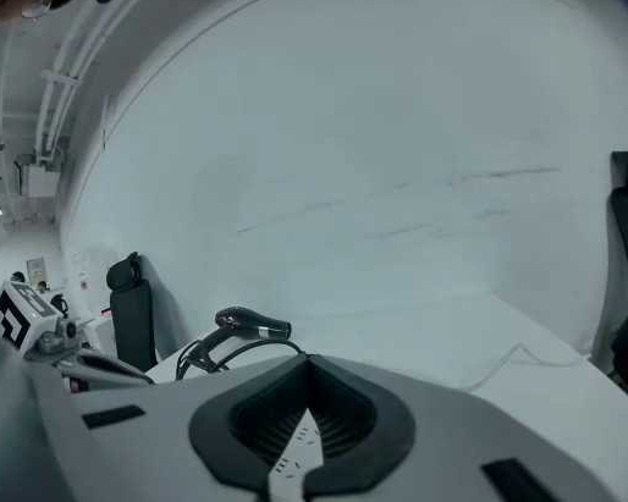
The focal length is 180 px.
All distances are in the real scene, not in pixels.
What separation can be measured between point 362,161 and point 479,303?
45.7 centimetres

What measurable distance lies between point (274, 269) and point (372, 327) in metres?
0.320

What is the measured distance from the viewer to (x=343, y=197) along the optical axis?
0.465 meters

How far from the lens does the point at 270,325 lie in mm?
436

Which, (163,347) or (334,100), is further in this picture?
(163,347)

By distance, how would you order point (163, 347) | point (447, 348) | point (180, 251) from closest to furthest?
point (447, 348), point (180, 251), point (163, 347)

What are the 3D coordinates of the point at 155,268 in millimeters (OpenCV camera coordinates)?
(-768, 69, 733)

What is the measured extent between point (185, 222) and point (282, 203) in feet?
1.402

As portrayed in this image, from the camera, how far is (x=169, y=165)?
24.94 inches

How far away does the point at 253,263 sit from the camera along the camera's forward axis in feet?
1.845

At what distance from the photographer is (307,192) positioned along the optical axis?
490 millimetres

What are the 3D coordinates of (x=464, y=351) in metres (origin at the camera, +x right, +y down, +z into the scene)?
(0.252, 0.161, 0.229)

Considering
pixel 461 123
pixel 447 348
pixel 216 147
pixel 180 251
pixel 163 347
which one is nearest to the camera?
pixel 447 348

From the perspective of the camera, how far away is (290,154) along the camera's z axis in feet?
1.609

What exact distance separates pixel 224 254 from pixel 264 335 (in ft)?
1.034

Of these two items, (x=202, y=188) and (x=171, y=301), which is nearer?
(x=202, y=188)

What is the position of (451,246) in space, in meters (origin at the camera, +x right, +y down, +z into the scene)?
(0.343, -0.018, 0.401)

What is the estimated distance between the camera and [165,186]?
2.131 ft

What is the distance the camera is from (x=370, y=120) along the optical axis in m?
0.421

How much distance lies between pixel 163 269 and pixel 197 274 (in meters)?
0.255

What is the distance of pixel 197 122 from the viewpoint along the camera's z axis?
1.872 ft

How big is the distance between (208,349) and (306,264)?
341 mm

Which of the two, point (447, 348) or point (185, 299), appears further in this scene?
point (185, 299)
